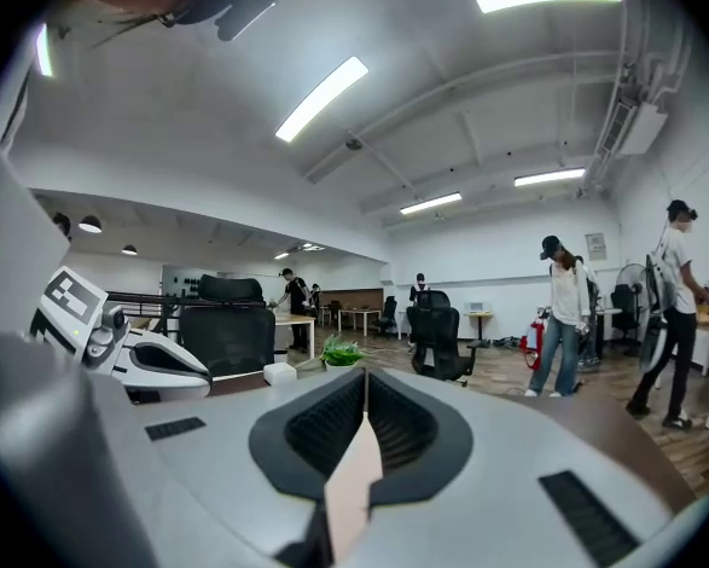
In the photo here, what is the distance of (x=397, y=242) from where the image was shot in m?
5.15

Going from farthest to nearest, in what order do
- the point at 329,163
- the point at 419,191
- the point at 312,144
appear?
the point at 419,191, the point at 329,163, the point at 312,144

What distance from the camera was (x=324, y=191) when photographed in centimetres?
363.8

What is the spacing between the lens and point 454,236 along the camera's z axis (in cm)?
401.3

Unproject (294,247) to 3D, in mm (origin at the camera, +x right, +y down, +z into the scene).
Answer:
(-2076, -1252, 6054)

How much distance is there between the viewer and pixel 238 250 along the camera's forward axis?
18.087 ft

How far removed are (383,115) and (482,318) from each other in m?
4.33

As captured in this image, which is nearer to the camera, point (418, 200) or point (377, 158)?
point (377, 158)

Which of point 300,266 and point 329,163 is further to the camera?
point 300,266

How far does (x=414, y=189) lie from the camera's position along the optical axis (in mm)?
3271

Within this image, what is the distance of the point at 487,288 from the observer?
351.3cm

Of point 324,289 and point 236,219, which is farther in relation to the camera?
point 324,289

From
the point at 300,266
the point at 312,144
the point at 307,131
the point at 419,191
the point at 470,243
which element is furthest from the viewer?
the point at 300,266

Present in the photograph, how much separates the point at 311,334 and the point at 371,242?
9.315 feet

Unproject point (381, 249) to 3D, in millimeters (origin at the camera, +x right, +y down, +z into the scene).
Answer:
(738, -960, 4981)

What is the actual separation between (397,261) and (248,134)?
14.839 feet

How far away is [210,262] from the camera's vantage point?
4.93 m

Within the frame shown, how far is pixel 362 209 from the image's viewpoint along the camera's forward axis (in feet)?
14.45

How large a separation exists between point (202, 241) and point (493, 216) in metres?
8.00

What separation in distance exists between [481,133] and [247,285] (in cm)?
345.7

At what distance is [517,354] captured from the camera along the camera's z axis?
8.000 feet

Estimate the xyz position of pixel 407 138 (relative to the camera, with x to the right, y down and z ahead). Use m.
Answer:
(0.791, -2.247, 2.280)

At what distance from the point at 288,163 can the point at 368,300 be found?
433.3 cm
